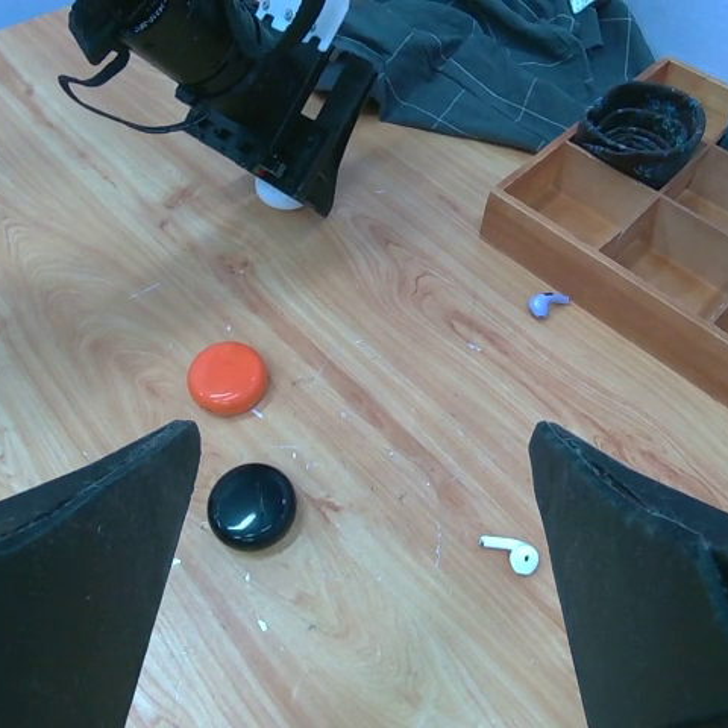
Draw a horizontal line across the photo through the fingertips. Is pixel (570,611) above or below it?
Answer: below
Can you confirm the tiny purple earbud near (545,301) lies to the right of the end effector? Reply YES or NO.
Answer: YES
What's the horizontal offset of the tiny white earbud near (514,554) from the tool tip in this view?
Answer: right: 8cm
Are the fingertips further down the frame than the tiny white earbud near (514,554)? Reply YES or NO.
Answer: NO
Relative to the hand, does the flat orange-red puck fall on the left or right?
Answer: left
